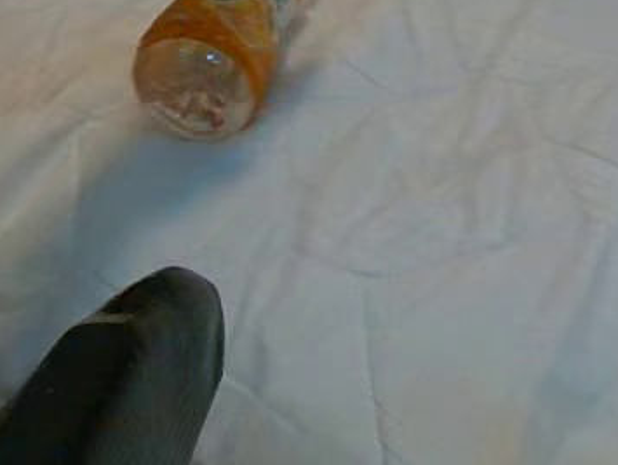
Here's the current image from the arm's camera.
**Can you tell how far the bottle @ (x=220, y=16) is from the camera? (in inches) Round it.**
13 inches

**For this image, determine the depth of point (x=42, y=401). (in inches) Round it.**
3 inches

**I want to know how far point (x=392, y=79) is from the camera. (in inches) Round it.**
14 inches

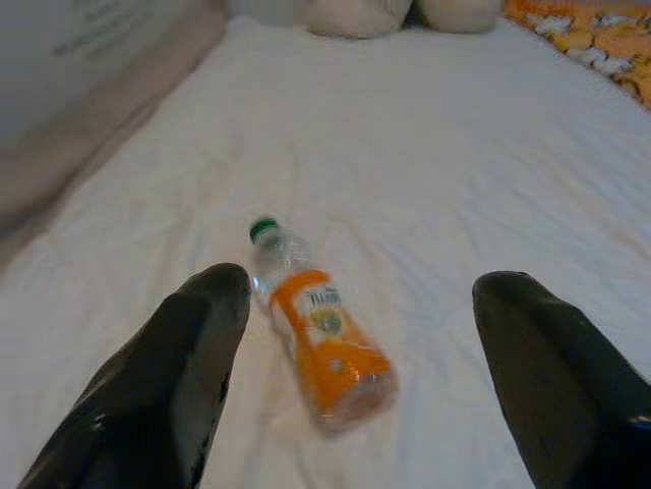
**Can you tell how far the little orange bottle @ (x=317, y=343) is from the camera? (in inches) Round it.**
11 inches

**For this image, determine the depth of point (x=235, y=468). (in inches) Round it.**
11 inches

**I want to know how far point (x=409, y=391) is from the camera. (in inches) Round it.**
12 inches

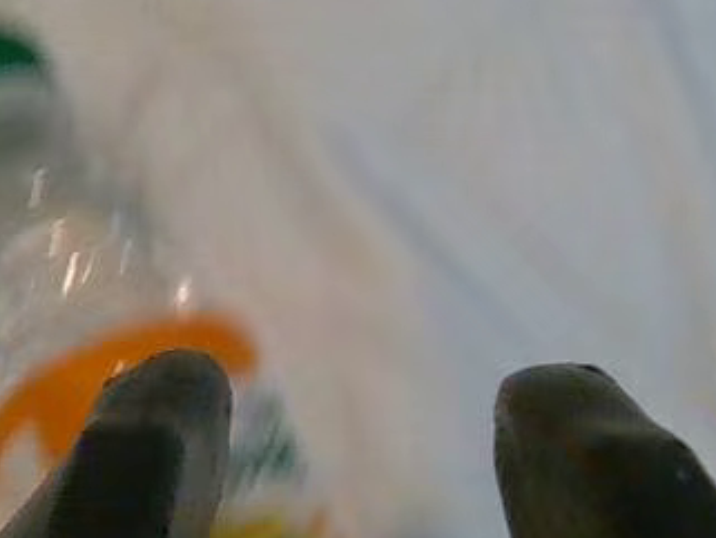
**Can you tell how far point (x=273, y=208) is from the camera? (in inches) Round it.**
9 inches

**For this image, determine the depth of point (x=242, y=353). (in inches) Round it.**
7 inches

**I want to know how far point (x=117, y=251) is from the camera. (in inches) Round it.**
7 inches

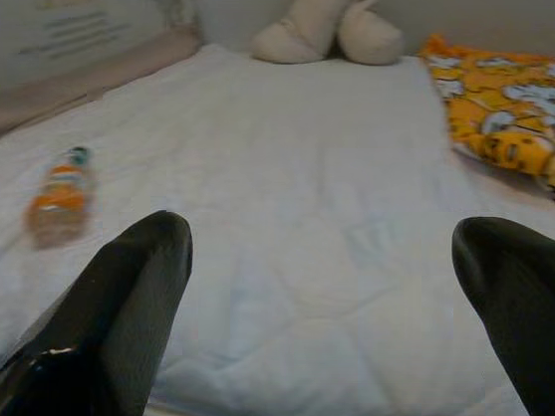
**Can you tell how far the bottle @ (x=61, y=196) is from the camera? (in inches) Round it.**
19 inches

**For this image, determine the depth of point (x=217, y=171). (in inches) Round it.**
25 inches

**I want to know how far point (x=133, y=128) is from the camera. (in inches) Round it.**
32 inches

